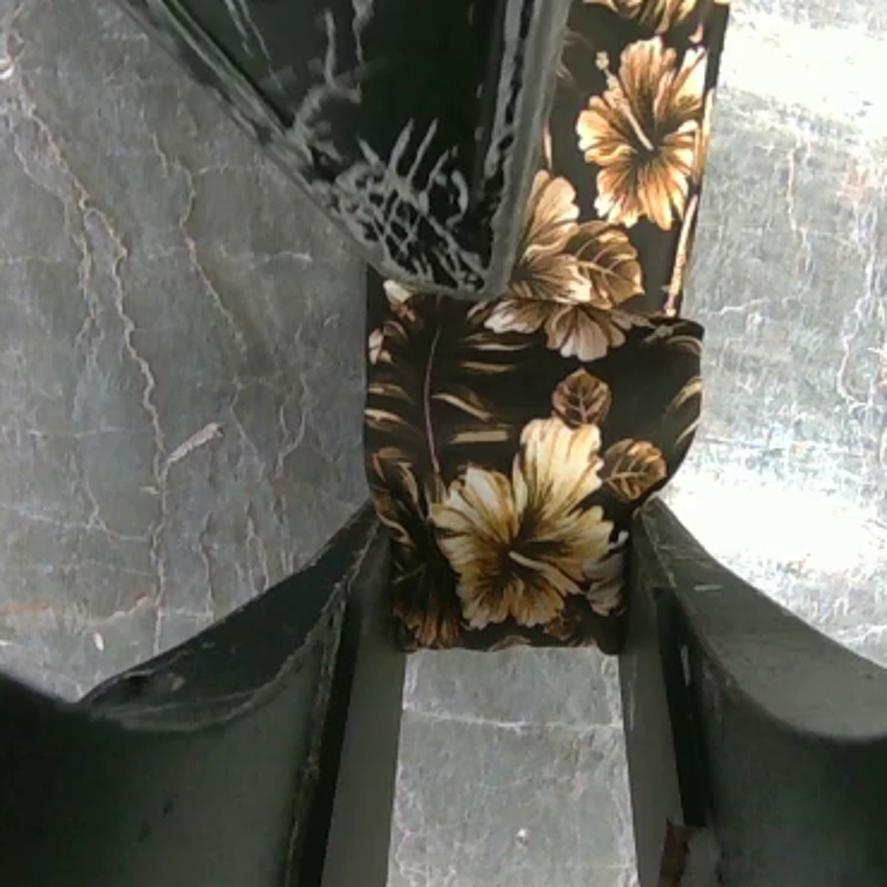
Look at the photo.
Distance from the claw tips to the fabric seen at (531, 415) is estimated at 3 cm.
